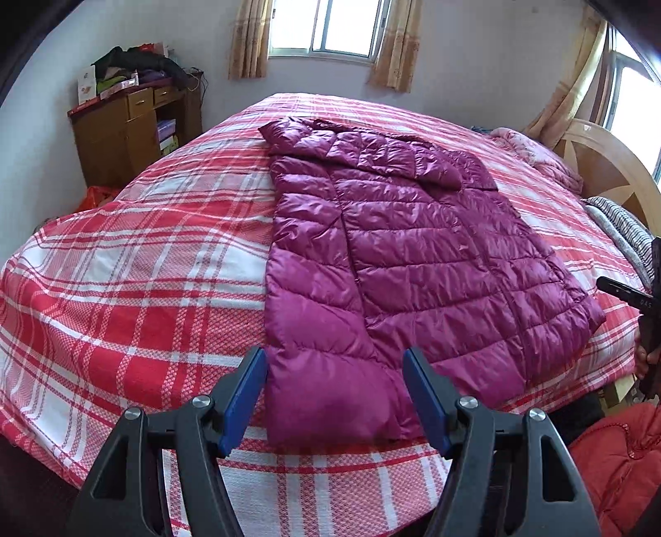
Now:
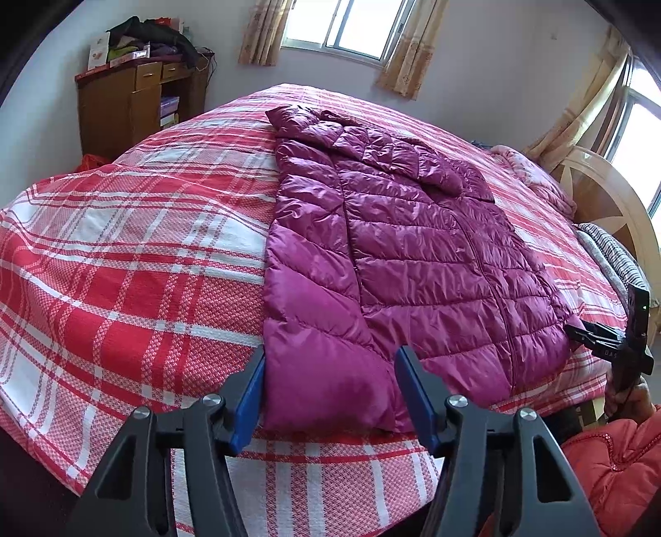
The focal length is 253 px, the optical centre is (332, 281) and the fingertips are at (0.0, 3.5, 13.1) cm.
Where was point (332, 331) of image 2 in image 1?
[332, 349]
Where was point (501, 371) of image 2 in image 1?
[513, 366]
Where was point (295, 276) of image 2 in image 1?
[294, 300]
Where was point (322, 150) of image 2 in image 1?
[316, 162]
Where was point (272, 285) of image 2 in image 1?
[271, 313]
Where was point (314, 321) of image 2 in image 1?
[313, 342]
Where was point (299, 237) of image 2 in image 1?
[297, 257]
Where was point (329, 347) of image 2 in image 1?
[328, 367]
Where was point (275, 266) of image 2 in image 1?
[273, 293]
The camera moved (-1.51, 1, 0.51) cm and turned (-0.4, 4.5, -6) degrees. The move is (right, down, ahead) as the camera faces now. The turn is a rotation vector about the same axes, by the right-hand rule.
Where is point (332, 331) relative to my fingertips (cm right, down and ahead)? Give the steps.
Same point in image 1: (332, 349)
Lens distortion: small
Corrected for the turn = (332, 349) rotated by (0.4, -4.5, 6) degrees = (305, 346)
Parallax in x = 305 - 332 = -27 px
Pixels from centre = 305 - 332 = -27 px
Depth = (focal length * move right - pixels from centre * move ahead) / parallax = (253 * (-1.51) - (-27) * 0.51) / (-27) = (-382.03 - (-13.77)) / (-27) = -368.26 / (-27) = 13.6 cm
Right of the camera = (x - centre x) * depth / focal length = (332 - 332) * 13.6 / 253 = 0.0 cm
Down from the camera = (y - centre y) * depth / focal length = (331 - 281) * 13.6 / 253 = 2.7 cm
From the fingertips = (right, down, depth) - fingertips = (0.0, 2.7, 13.6) - (0.0, 3.5, 13.1) = (0.0, -0.8, 0.5) cm
If I closed now, would that point be between the fingertips? maybe
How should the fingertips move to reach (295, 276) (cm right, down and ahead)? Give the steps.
Same point in image 1: (294, 300)
Lens distortion: small
Corrected for the turn = (294, 300) rotated by (0.4, -4.5, 6) degrees = (272, 293)
Parallax in x = 272 - 295 = -23 px
Pixels from centre = 272 - 332 = -60 px
Depth = (focal length * move right - pixels from centre * move ahead) / parallax = (253 * (-1.51) - (-60) * 0.51) / (-23) = (-382.03 - (-30.6)) / (-23) = -351.43 / (-23) = 15.3 cm
Right of the camera = (x - centre x) * depth / focal length = (295 - 332) * 15.3 / 253 = -2.2 cm
Down from the camera = (y - centre y) * depth / focal length = (276 - 281) * 15.3 / 253 = -0.3 cm
From the fingertips = (right, down, depth) - fingertips = (-2.2, -0.3, 15.3) - (0.0, 3.5, 13.1) = (-2.2, -3.8, 2.2) cm
If I closed now, would that point be between the fingertips? no
